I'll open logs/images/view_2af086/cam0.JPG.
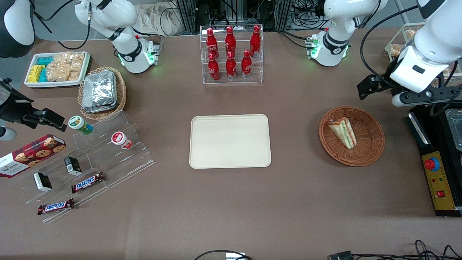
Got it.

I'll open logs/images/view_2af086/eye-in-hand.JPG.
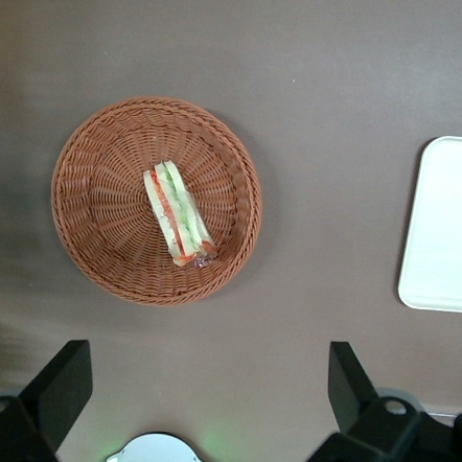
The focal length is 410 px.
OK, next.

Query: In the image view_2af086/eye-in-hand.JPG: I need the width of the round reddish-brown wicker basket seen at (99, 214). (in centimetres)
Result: 29.2 cm.
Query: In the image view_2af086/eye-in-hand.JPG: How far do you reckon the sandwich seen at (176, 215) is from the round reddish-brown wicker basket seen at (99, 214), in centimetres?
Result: 15.6 cm.
